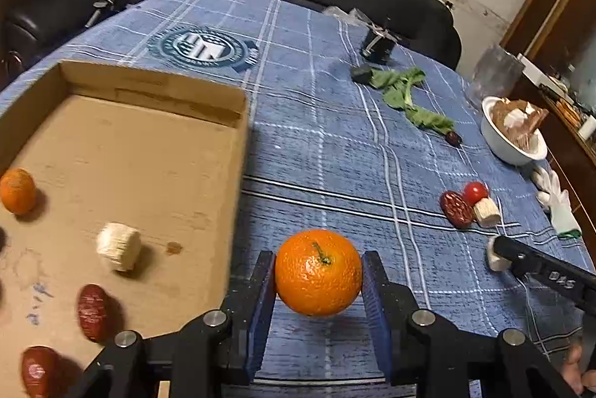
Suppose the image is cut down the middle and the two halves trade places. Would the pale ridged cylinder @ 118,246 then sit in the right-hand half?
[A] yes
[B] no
[A] yes
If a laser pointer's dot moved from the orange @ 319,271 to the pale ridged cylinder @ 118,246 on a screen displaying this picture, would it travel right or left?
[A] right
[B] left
[B] left
